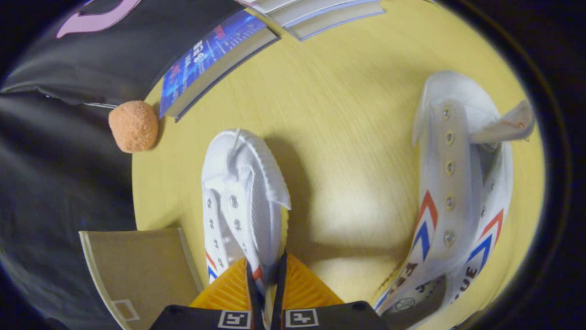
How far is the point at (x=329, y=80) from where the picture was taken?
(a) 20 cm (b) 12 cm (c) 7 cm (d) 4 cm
(a) 20 cm
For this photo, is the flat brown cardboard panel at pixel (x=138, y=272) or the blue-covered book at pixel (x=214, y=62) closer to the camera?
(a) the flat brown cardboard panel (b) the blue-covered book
(a) the flat brown cardboard panel
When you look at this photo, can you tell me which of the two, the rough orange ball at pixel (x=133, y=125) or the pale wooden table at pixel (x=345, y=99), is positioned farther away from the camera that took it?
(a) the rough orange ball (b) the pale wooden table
(a) the rough orange ball
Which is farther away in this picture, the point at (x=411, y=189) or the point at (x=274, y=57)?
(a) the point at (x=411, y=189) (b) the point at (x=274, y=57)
(b) the point at (x=274, y=57)
